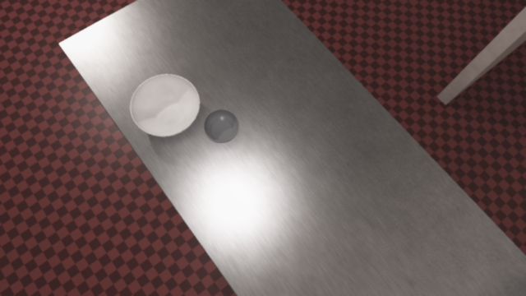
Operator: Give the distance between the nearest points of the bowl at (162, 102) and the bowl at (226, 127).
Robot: 20 millimeters
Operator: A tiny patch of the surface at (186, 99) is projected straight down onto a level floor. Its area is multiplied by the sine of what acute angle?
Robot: 59 deg
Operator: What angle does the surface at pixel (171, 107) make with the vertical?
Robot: 90 deg
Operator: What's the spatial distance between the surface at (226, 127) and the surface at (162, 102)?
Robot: 183 millimeters
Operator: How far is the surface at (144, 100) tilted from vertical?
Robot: 52 deg
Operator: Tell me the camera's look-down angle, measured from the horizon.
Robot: 70 deg
